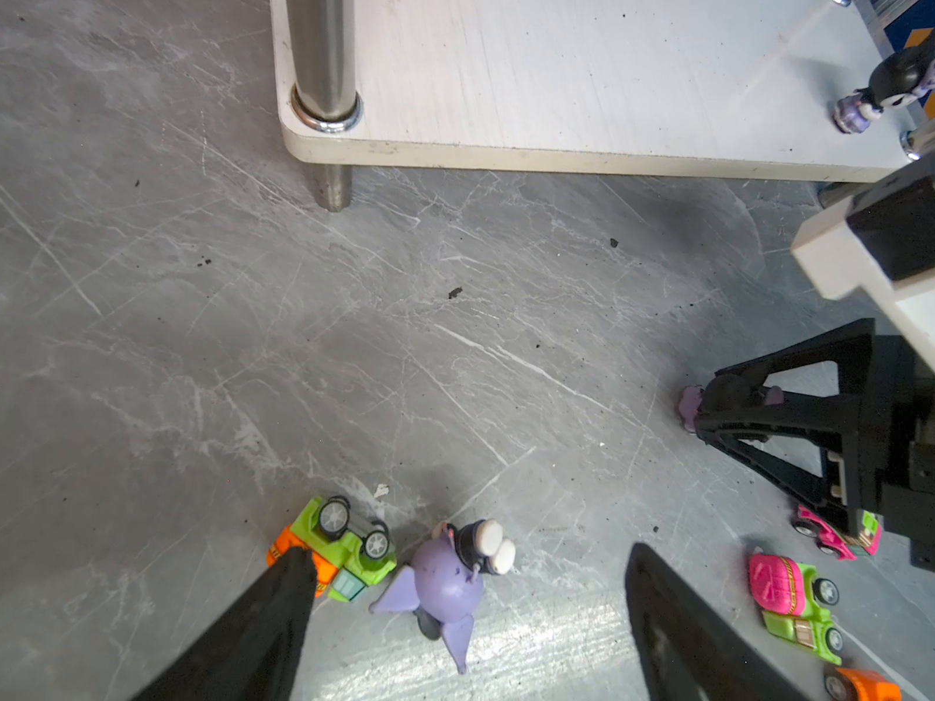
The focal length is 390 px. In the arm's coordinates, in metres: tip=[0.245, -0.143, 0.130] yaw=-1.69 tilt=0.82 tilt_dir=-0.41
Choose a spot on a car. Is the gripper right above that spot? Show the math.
Car: at (352, 548)
Where the gripper would land: (397, 523)
Gap right in the image ≈ -0.022 m
Gap up in the image ≈ -0.007 m
Image right, in the arm's axes = (cos(yaw), sin(yaw)) = (cos(-1.69), sin(-1.69)) = (-0.119, -0.993)
Image up, in the arm's axes = (-sin(yaw), cos(yaw)) = (0.993, -0.119)
Move = gap right × image right + gap up × image up = -0.022 × (-0.119, -0.993) + (-0.007) × (0.993, -0.119) = (-0.004, 0.023) m
Target = tip + move = (0.245, -0.143) + (-0.004, 0.023) = (0.241, -0.120) m
Distance to move = √((-0.004)² + 0.023²) = 0.023 m
Lined up (within 0.02 m)? 0.023 ≥ 0.02, so no
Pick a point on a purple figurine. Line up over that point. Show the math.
Purple figurine: at (434, 587)
Where the gripper would land: (397, 523)
Gap right in the image ≈ 0.013 m
Gap up in the image ≈ -0.023 m
Image right, in the arm's axes = (cos(yaw), sin(yaw)) = (cos(-1.69), sin(-1.69)) = (-0.119, -0.993)
Image up, in the arm's axes = (-sin(yaw), cos(yaw)) = (0.993, -0.119)
Move = gap right × image right + gap up × image up = 0.013 × (-0.119, -0.993) + (-0.023) × (0.993, -0.119) = (-0.024, -0.010) m
Target = tip + move = (0.245, -0.143) + (-0.024, -0.010) = (0.221, -0.153) m
Distance to move = √((-0.024)² + (-0.010)²) = 0.026 m
Already lined up (within 0.02 m)? 0.026 ≥ 0.02, so no
